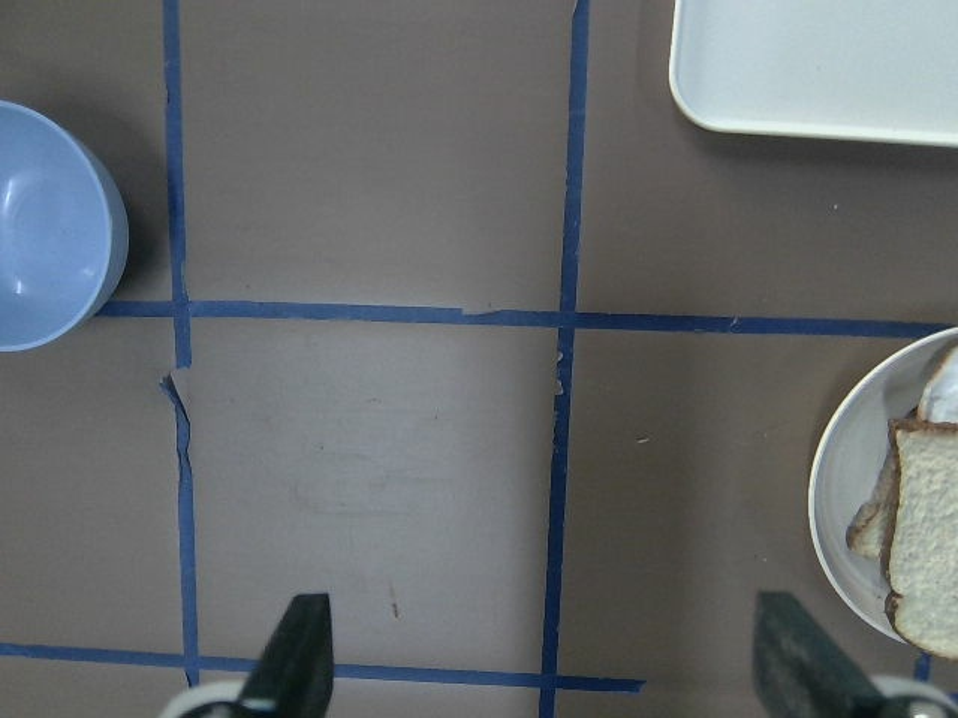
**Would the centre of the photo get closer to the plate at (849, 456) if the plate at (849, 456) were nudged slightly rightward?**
No.

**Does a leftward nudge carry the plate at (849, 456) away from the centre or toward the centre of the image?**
Toward the centre.

